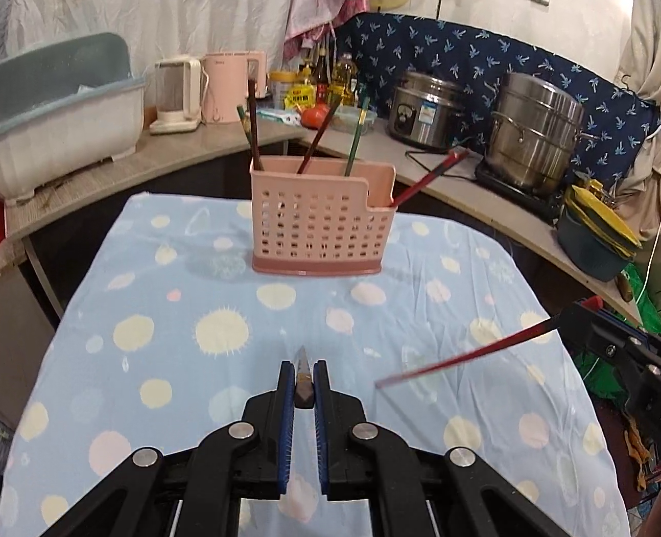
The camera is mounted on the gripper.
The pink perforated utensil holder at pixel <321, 222> lies at roughly 387mm from the camera.
The range from the camera to the dotted blue tablecloth at pixel <181, 365> is 288mm.
The distance from the camera to the point at <74, 170> is 481mm.
The depth at the point at <278, 489> is 60mm.
The distance between the camera and the steel steamer pot at pixel <536, 130> comes out to 652mm.
The rice cooker at pixel <426, 110> lies at roughly 896mm from the camera.
The white dish bin at pixel <63, 130> sits 397mm from the camera.
